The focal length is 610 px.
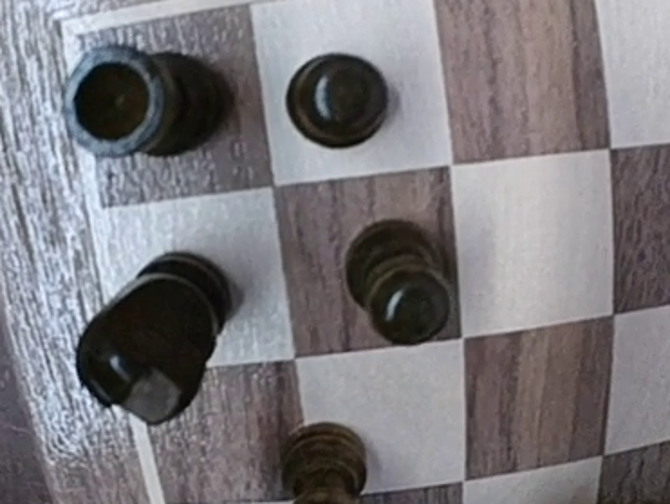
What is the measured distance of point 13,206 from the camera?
0.099 metres

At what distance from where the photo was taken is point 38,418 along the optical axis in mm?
109

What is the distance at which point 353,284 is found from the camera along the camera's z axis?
0.314ft

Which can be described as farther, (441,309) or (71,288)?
(71,288)

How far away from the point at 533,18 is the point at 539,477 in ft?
0.284

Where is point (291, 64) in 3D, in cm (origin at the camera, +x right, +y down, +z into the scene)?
(-0.7, -3.0, 9.6)

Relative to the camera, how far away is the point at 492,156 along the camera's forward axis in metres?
0.100

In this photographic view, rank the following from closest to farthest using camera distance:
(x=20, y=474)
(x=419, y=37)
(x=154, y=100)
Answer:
(x=154, y=100), (x=419, y=37), (x=20, y=474)

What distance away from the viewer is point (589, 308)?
107 millimetres

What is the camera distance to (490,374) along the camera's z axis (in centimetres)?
10.9

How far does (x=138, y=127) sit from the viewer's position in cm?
7.0

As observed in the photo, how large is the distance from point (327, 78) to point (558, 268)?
0.189 ft

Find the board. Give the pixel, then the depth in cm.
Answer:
(29, 150), 9.7 cm

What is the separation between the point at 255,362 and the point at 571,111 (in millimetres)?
70

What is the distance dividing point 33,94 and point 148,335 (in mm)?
53

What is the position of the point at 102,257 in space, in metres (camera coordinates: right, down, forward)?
(-0.041, 0.001, 0.102)

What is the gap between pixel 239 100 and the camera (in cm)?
9.7

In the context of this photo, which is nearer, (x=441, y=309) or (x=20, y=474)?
(x=441, y=309)
